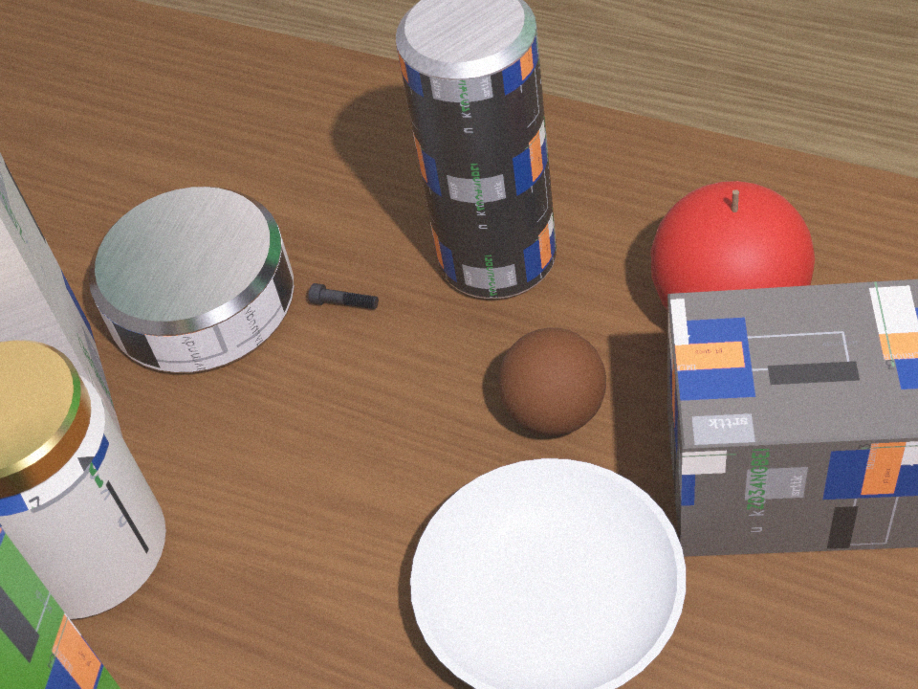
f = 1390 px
<question>Depth estimate for the point at (411, 498), please. Measure in cm. Return JSON.</question>
<answer>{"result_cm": 55.0}</answer>
<question>Determine whether the point at (916, 463) or the point at (803, 238) is closer to the camera. Return JSON.</question>
<answer>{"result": "point at (916, 463)"}</answer>
<question>What's the camera's distance to the can at (192, 279)? Measure in cm. Return JSON.</question>
<answer>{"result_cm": 58.7}</answer>
